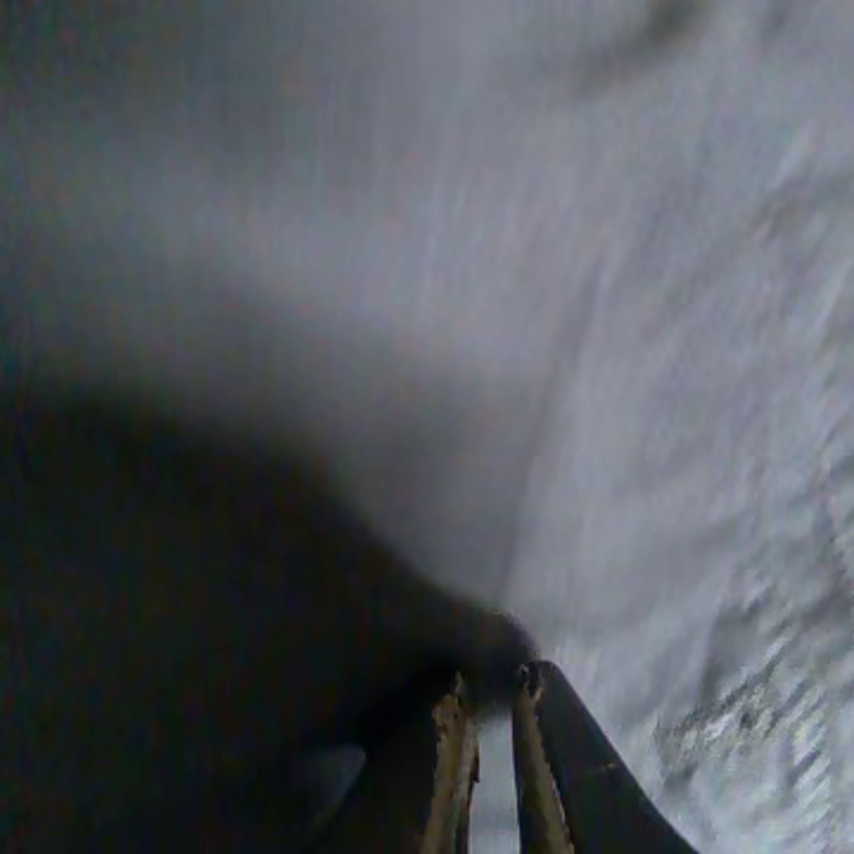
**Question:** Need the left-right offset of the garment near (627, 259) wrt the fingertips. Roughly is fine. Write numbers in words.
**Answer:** right: twenty-two millimetres

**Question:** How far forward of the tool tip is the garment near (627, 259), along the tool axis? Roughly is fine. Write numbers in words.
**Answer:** fifty-one millimetres

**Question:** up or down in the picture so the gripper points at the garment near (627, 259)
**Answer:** up

